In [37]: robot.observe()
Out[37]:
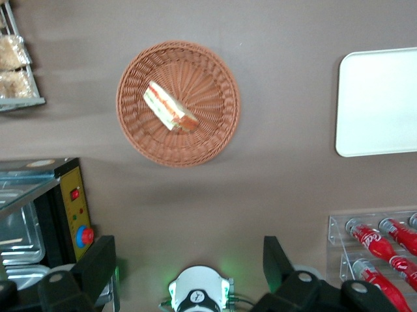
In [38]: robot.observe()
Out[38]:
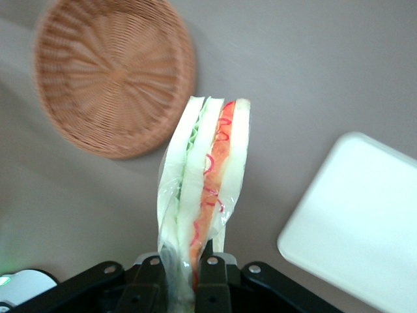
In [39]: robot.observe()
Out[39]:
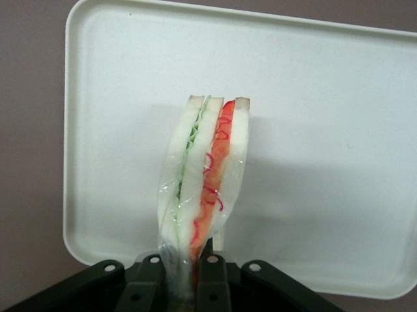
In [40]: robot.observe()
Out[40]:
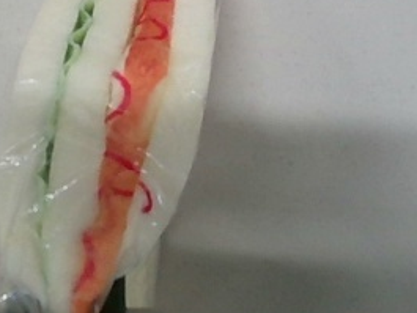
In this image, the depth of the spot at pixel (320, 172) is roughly 22.5 cm.
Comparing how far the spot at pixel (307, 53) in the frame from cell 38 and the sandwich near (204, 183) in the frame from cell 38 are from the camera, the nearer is the sandwich near (204, 183) in the frame from cell 38.
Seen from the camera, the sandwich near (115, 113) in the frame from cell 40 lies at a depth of 13.4 cm.
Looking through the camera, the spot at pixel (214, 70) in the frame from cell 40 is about 21.3 cm away.
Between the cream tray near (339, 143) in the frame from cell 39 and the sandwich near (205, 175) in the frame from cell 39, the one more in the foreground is the sandwich.
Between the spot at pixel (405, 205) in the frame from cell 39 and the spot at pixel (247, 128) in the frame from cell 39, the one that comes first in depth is the spot at pixel (247, 128) in the frame from cell 39.
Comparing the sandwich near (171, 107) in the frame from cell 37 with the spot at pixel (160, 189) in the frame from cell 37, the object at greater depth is the spot at pixel (160, 189) in the frame from cell 37.
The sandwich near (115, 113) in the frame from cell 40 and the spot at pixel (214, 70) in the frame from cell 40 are 8.5 cm apart.
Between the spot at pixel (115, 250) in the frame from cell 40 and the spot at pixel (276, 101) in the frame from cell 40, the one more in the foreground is the spot at pixel (115, 250) in the frame from cell 40.
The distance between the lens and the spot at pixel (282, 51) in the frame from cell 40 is 21.4 cm.
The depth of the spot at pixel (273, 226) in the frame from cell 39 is 26.8 cm.
